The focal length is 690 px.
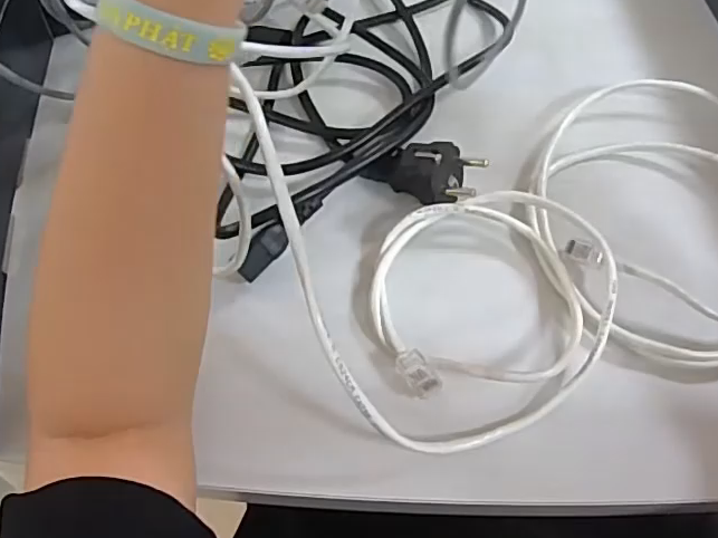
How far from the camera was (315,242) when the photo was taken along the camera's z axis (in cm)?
35.7

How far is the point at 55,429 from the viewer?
0.244m

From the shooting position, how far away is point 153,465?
24.5cm

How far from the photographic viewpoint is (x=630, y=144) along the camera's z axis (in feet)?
1.218

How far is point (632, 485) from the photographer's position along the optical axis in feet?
0.897

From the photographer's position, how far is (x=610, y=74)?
1.345 ft

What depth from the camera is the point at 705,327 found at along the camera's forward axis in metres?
0.310

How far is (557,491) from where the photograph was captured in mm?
276

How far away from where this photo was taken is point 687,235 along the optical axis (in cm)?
34.6

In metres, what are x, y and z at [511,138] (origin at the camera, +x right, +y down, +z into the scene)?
(0.087, -0.077, 0.387)

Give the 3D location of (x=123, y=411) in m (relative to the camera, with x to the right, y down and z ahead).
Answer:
(-0.089, 0.052, 0.244)
